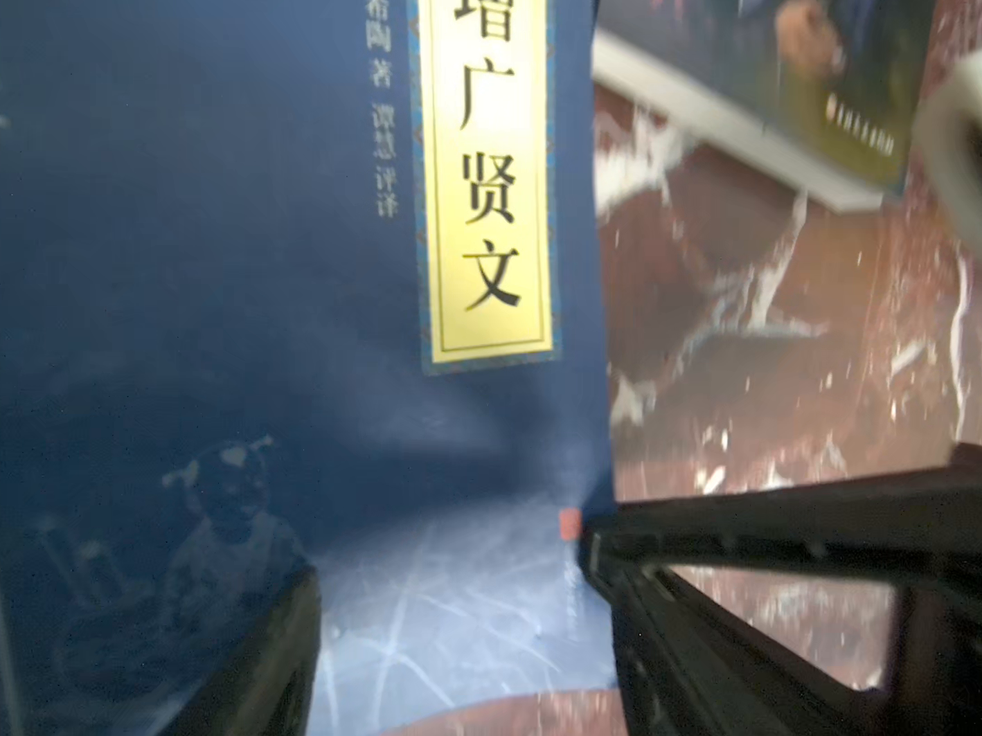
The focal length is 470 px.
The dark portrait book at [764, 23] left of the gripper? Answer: no
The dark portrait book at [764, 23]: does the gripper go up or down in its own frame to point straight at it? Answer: Up.
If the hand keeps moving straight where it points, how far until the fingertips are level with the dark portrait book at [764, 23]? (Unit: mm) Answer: Approximately 96 millimeters.
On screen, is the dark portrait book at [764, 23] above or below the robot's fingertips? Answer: Above.
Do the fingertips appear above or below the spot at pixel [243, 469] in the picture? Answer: Below.
